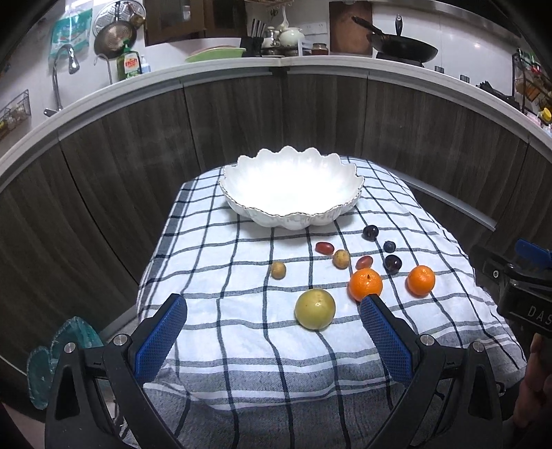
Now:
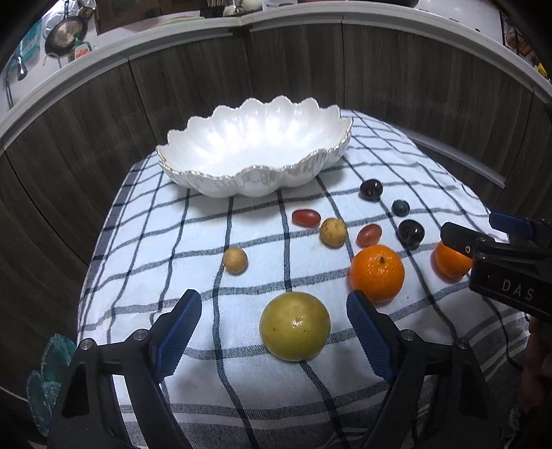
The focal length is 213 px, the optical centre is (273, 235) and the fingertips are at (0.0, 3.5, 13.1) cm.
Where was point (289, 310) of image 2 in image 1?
[314, 296]
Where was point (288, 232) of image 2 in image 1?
[312, 256]
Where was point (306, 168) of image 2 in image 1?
[329, 215]
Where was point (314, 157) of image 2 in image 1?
[335, 209]
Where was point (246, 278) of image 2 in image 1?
[284, 282]
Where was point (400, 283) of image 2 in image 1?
[378, 292]
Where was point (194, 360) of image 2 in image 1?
[248, 329]
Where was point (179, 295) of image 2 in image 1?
[237, 288]
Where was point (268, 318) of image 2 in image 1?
[301, 301]
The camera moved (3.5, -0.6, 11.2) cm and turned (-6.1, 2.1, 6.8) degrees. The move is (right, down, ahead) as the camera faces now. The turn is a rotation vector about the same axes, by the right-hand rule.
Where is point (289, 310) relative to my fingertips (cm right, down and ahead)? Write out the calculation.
Match in image 1: (314, 296)
Lens distortion: small
Without the rotation = (314, 296) rotated by (6.1, -2.1, -6.8) degrees = (311, 267)
Parallax in y = 267 − 310 = -43 px
Pixels from centre = 267 − 235 = 32 px
Depth = (focal length × move down − pixels from centre × move ahead) ÷ parallax = (213 × (-0.6) − 32 × 11.2) ÷ (-43) = (-127.8 − 358.4) ÷ (-43) = -486.2 ÷ (-43) = 11.3 cm
Right of the camera ≈ 0.9 cm
Down from the camera ≈ 4.2 cm
Offset = (right, down, depth) − fingertips = (0.9, 4.2, 11.3) − (0.0, 3.5, 13.1) = (0.9, 0.7, -1.8) cm
Would closing now pinch that exact spot? yes
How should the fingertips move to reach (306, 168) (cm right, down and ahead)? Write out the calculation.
Match in image 1: (329, 215)
Lens distortion: too large to triangulate
Depth by eye ≈ 20.1 cm
Right of the camera ≈ 3.3 cm
Down from the camera ≈ -6.6 cm
Offset = (right, down, depth) − fingertips = (3.3, -6.6, 20.1) − (0.0, 3.5, 13.1) = (3.3, -10.1, 7.0) cm
Would closing now pinch that exact spot? no
